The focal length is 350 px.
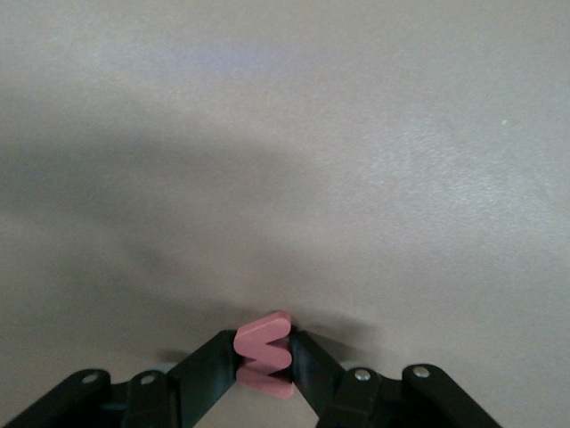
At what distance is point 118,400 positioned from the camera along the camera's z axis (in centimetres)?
10.1

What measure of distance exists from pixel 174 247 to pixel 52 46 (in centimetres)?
9.2

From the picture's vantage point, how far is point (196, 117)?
0.137m

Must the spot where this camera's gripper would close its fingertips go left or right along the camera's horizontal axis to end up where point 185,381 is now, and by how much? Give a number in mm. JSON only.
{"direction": "left", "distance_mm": 22}

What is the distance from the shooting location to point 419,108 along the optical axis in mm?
137

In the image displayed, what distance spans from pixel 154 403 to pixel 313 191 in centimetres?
9.1

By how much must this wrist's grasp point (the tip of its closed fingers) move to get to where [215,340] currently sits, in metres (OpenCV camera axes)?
(-0.018, -0.008, -0.022)

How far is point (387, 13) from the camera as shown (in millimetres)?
132

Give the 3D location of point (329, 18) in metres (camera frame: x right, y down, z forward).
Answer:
(0.017, -0.076, 0.133)

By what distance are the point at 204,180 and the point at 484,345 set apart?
0.140m

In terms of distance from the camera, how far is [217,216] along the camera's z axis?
143 mm

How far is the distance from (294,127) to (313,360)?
0.290 feet

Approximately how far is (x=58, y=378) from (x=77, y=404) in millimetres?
78

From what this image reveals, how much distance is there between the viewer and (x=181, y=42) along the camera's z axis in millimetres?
134

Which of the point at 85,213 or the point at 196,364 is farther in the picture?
the point at 85,213

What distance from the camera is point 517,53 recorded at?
134 millimetres

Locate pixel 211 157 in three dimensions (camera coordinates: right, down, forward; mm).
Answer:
(-31, -23, 139)

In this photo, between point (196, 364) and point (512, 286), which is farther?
point (512, 286)

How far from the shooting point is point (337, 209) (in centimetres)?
14.2

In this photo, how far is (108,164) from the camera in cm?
14.0

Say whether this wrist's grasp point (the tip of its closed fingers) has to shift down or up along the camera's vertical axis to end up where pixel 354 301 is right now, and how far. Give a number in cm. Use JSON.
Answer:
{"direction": "up", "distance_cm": 2.3}

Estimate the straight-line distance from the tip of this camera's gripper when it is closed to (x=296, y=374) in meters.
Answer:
0.030

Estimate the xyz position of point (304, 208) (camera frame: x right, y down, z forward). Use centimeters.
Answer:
(0.7, -0.3, 14.2)

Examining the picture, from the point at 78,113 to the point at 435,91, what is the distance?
0.468 ft
